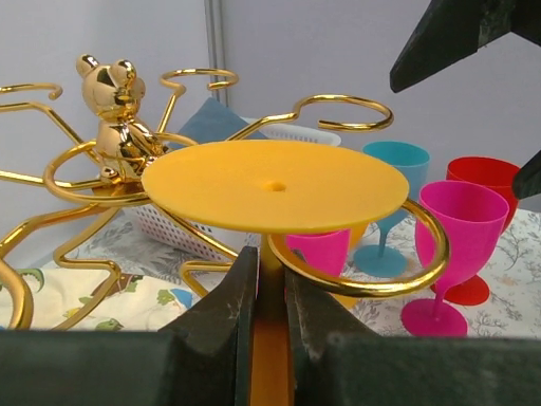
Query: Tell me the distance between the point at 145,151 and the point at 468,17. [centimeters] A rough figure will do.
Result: Just about 17 centimeters.
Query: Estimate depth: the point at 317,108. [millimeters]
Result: Maybe 865 millimeters.
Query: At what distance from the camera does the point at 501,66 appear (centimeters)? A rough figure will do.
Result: 68 centimeters, roughly.
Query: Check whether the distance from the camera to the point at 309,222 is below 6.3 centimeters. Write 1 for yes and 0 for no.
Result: 0
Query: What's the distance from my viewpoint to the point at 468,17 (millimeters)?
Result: Somewhere near 207 millimeters.
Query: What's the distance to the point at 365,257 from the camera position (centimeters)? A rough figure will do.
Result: 58 centimeters from the camera.
